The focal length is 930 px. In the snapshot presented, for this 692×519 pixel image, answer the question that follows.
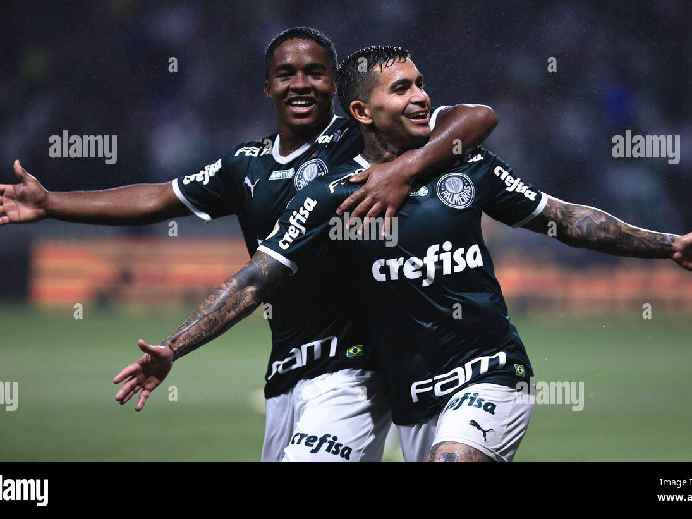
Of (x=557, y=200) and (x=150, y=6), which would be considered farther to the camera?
(x=150, y=6)

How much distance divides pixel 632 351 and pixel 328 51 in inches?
291

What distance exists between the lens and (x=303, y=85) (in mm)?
4055

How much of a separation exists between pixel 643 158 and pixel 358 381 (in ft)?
32.9

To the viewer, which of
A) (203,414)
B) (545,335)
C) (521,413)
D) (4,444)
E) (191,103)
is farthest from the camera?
(191,103)

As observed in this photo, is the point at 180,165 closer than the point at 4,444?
No

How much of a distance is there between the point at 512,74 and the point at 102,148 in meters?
5.75

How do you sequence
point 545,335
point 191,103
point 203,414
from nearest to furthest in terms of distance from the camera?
point 203,414 → point 545,335 → point 191,103

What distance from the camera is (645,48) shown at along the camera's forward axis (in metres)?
12.4

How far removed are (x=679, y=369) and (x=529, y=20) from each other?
18.2 ft

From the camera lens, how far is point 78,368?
31.7 ft

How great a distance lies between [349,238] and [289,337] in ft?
2.21

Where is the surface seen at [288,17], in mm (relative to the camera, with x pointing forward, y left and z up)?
(12665, 781, 3288)

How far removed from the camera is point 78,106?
1265 cm

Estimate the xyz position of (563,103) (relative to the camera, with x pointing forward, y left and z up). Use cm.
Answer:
(1253, -294, 210)

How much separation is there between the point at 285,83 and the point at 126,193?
103cm

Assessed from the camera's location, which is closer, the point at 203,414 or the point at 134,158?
the point at 203,414

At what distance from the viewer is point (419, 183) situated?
363 centimetres

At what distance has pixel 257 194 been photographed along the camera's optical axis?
4157 mm

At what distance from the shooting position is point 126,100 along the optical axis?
12.6 meters

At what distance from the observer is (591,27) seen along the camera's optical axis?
12.4 metres

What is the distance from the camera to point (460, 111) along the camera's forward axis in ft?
12.6

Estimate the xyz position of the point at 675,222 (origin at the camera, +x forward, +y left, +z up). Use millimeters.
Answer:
(12039, -4285, 477)
